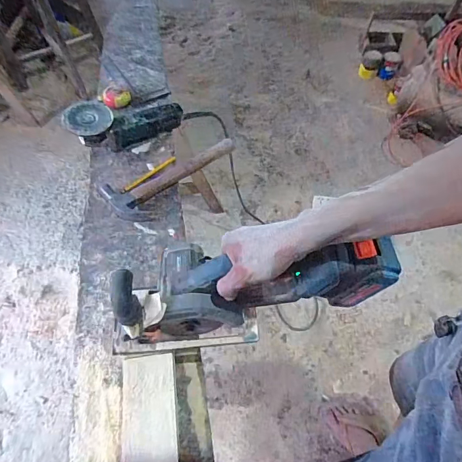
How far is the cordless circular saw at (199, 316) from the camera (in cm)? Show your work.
Opposite edges: (112, 304), (400, 274)
Real span across the line of sight ~ 42.2 cm
Span in pixels = sqrt((400 - 112)**2 + (304 - 274)**2) = 290 px
Focal length ~ 370 px
Distance = focal length * real span / span in pixels = 370 * 42.2 / 290 = 53.8 cm
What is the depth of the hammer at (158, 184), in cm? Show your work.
Opposite edges: (101, 196), (234, 147)
Real span across the line of sight ~ 32.3 cm
Span in pixels = sqrt((234 - 101)**2 + (196 - 147)**2) = 142 px
Distance = focal length * real span / span in pixels = 370 * 32.3 / 142 = 84.2 cm
